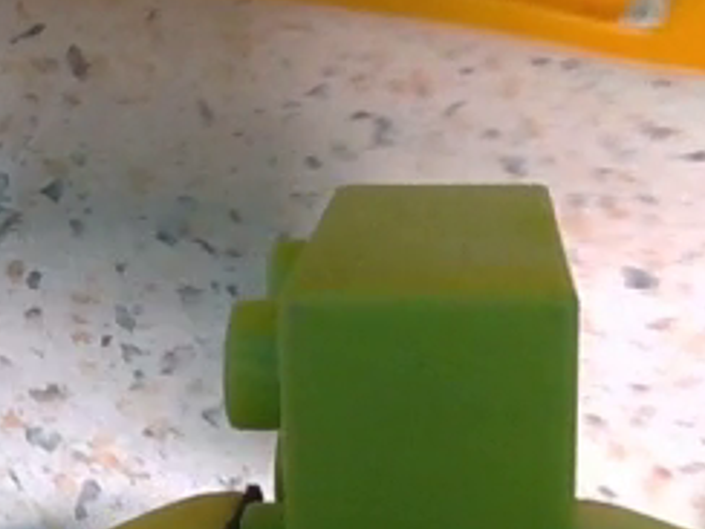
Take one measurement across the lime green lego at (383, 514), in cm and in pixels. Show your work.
Real span ≈ 2.4 cm
Opposite edges: (247, 514), (573, 514)
Span in pixels = 573 - 247 = 326 px
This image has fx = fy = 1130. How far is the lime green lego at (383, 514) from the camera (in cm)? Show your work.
Depth = focal length × real span / span in pixels = 1130 × 2.4 / 326 = 8.3 cm
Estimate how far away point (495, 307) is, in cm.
7.6
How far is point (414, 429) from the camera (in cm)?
7.7
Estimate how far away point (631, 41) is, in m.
0.109
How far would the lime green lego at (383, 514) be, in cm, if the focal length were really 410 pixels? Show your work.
Depth = focal length × real span / span in pixels = 410 × 2.4 / 326 = 3.0 cm
